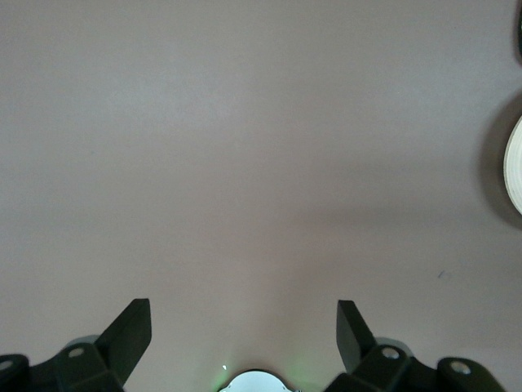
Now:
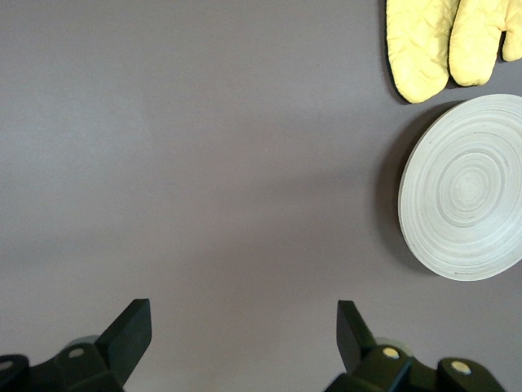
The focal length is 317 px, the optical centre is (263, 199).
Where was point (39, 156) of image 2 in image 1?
[236, 73]
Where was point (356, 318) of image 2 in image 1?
on the gripper
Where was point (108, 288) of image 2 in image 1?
[257, 180]
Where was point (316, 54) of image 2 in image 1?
[455, 18]
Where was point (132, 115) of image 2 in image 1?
[304, 52]
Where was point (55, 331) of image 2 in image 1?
[215, 204]
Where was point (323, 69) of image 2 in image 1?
[458, 32]
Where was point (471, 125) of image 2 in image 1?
out of view
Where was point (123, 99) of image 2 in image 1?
[301, 39]
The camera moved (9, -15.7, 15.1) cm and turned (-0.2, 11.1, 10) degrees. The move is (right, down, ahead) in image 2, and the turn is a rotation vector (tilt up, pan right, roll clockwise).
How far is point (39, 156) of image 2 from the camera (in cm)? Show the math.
Match in image 1: (236, 73)
Lens distortion: small
Without the rotation = (236, 73) rotated by (0.2, -11.1, -10) degrees = (150, 79)
Parallax in x = 150 - 39 = 111 px
Pixels from centre = 150 - 263 = -113 px
Depth = (focal length * move right - pixels from centre * move ahead) / parallax = (317 * 9 - (-113) * 15.1) / 111 = (2853 - (-1706.3)) / 111 = 4559.3 / 111 = 41.1 cm
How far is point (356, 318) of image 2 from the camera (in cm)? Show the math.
Match in image 1: it moves with the camera, so can't triangulate
Depth by eye: about 13.0 cm
